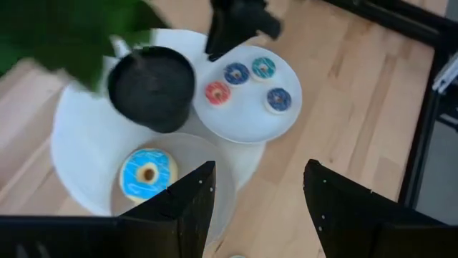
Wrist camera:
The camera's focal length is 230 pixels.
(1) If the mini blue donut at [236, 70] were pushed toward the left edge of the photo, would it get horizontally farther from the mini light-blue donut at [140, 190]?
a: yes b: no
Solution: b
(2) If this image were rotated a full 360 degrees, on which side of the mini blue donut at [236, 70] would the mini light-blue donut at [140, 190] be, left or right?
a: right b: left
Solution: b
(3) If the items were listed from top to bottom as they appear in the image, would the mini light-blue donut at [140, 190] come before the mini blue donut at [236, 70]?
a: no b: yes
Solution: a
